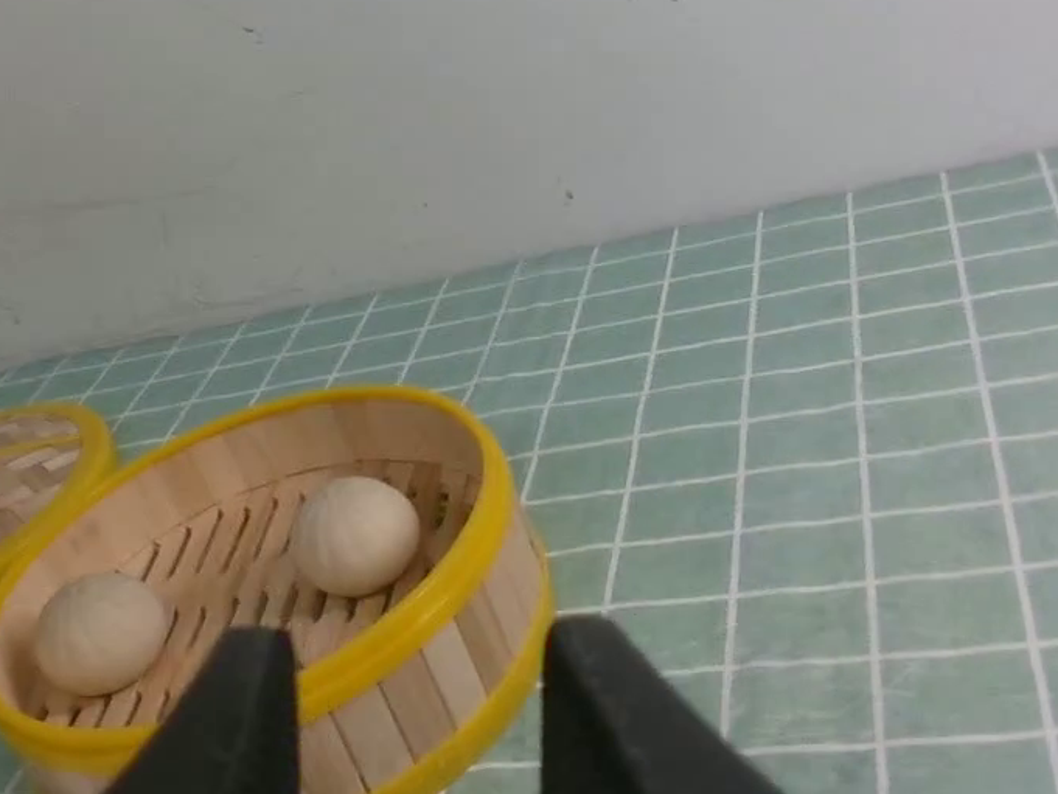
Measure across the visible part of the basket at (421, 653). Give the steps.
Real size ≈ 20.6 cm
Edges: (11, 743), (530, 528)
Apparent size = √((530 - 11)² + (743 - 528)²) = 562 px
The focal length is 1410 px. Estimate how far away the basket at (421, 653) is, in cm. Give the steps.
Depth = focal length × real size / apparent size = 1410 × 20.6 / 562 = 51.7 cm
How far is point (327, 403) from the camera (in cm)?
65.5
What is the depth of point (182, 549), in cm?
65.6
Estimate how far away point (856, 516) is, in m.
0.544
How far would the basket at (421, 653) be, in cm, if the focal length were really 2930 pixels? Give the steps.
Depth = focal length × real size / apparent size = 2930 × 20.6 / 562 = 107.4 cm
